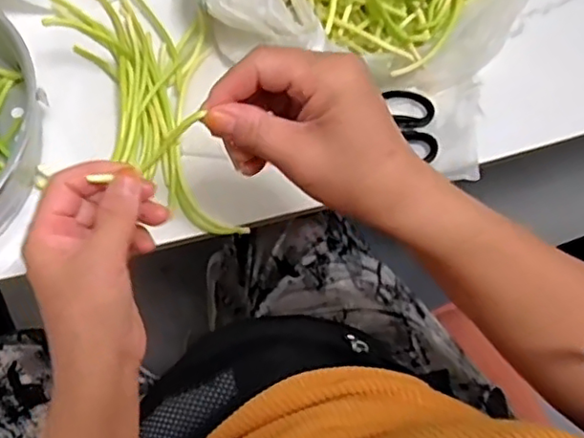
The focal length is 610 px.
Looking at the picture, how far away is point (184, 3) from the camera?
21.96 inches

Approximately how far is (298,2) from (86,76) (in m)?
0.190

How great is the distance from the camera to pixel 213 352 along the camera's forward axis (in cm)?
46.7

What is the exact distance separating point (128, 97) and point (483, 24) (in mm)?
296

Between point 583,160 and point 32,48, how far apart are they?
70.9cm

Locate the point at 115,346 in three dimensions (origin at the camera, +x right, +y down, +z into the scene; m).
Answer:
(-0.092, 0.065, 0.298)

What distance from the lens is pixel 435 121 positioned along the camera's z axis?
532mm

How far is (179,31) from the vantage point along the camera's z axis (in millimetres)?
545

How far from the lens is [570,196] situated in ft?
2.967

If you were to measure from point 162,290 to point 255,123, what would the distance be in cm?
84.6

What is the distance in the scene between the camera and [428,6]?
525 millimetres

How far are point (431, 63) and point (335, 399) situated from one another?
29.1 cm

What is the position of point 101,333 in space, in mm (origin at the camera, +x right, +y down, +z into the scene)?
(-97, 57, 292)

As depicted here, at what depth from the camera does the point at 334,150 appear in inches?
12.18

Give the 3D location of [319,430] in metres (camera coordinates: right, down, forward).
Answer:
(0.014, 0.127, 0.367)

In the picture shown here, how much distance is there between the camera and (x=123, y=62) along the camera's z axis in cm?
49.6

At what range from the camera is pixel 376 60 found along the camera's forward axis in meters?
0.497

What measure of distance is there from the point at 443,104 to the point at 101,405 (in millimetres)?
374
